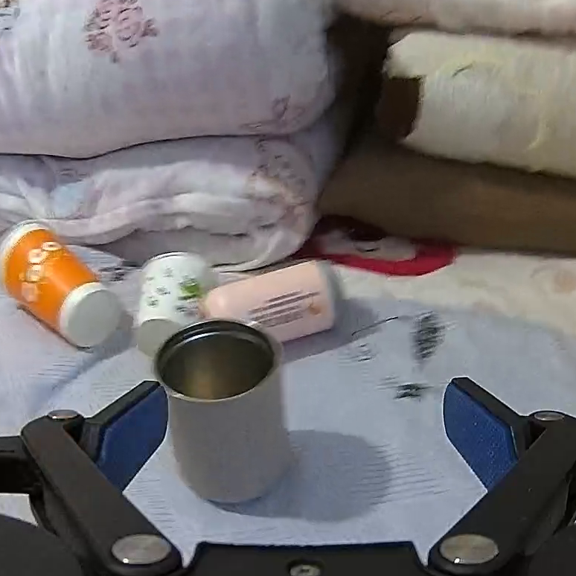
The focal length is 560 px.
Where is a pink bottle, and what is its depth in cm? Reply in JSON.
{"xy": [292, 304], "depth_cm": 45.8}
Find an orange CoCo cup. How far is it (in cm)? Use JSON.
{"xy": [44, 276], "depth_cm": 47.2}
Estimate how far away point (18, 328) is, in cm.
50.1
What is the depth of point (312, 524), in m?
0.328
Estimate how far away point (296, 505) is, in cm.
34.1
